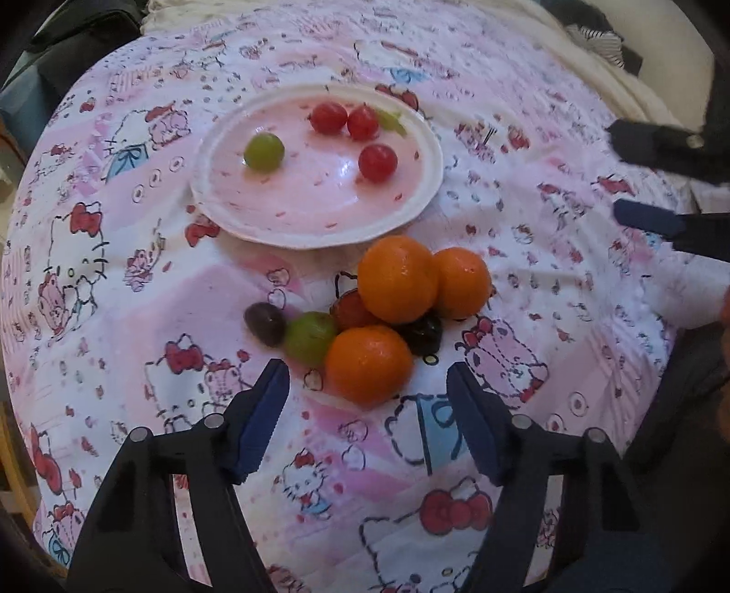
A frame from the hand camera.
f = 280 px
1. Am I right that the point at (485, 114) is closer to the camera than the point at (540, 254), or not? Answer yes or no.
no
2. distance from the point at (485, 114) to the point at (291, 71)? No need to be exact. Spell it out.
twenty-three centimetres
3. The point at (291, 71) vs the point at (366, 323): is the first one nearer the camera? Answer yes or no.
no
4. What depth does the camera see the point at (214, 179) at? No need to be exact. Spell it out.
eighteen centimetres
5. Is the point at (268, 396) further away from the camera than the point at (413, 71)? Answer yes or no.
no
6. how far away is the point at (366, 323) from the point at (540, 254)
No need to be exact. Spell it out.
fifteen centimetres
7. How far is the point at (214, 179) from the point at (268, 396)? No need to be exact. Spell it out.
seventeen centimetres
